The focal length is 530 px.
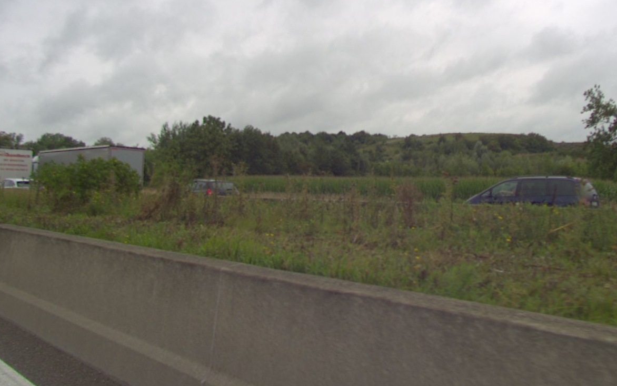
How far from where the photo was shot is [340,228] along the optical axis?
6.08 meters

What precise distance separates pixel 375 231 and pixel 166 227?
2.94 metres

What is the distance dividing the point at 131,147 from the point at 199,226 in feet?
107

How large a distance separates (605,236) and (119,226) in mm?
5427

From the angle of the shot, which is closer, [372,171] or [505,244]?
[505,244]

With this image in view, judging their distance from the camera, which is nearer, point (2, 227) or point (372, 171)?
point (372, 171)

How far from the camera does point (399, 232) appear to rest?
16.0 feet

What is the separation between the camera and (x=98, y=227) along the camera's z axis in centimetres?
681

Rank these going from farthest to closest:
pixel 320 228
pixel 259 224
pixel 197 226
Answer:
1. pixel 197 226
2. pixel 259 224
3. pixel 320 228

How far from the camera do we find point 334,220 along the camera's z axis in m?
6.37

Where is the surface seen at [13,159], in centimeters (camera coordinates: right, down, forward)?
(-2180, -245, 4145)

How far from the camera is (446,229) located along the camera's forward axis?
17.6ft

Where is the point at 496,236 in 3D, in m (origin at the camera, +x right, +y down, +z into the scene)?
(1.70, 0.39, 4.63)

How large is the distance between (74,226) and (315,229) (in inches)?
131

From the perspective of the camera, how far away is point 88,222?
7.68 meters

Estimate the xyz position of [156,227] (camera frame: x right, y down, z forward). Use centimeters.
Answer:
(-187, 40, 679)

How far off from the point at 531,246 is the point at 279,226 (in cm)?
276

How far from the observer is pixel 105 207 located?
346 inches

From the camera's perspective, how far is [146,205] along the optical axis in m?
9.57

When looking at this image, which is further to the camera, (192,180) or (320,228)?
(192,180)

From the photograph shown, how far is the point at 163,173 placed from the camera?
7919 millimetres

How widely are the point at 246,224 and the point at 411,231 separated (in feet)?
6.65

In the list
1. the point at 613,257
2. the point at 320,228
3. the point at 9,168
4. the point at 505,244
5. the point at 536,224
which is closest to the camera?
the point at 613,257
